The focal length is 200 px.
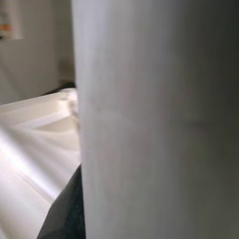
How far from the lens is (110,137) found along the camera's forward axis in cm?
6.1

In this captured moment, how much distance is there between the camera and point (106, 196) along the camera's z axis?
0.07m

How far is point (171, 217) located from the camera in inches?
2.34

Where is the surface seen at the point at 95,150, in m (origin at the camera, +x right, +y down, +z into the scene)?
(-0.008, 0.010, 0.065)

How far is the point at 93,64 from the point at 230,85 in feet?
0.12

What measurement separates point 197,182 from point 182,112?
21 mm

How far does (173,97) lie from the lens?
0.176 ft

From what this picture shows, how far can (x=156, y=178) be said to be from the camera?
0.192 feet

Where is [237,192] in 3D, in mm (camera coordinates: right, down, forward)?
(36, 22, 61)

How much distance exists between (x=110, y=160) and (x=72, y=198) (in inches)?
0.86

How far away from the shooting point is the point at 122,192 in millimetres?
63

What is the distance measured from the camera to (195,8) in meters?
0.04

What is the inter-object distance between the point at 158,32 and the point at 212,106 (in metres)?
0.02

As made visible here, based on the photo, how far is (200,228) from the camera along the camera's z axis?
6.0 centimetres

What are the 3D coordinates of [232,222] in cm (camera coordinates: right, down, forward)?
(3.5, 3.2, 6.3)

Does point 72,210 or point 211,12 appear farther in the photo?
point 72,210

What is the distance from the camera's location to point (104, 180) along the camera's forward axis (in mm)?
65

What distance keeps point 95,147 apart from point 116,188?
0.57 inches

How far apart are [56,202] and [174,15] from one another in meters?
0.07
